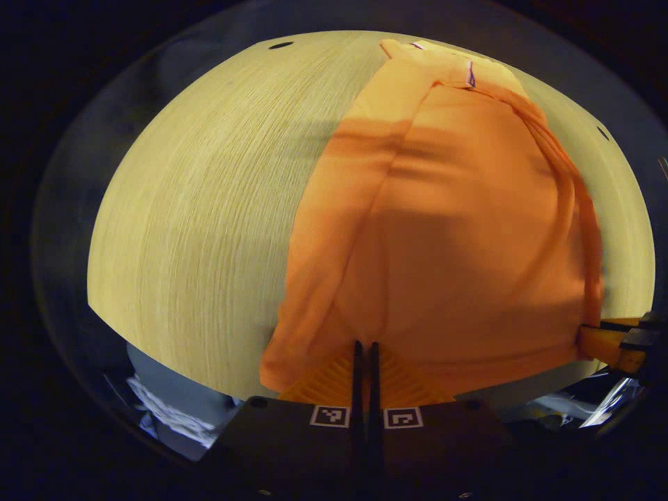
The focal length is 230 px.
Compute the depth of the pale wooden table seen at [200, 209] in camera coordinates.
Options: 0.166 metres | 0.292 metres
0.166 metres
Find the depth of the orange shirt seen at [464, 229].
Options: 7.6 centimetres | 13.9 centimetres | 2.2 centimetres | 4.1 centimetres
13.9 centimetres
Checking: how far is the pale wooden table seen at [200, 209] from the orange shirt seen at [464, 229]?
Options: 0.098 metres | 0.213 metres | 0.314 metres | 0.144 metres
0.213 metres
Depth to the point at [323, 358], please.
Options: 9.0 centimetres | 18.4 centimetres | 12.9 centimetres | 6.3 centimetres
12.9 centimetres
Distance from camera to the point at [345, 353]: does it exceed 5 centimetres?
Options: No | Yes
Yes
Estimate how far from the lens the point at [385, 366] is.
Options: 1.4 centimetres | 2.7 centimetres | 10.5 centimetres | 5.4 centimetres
10.5 centimetres
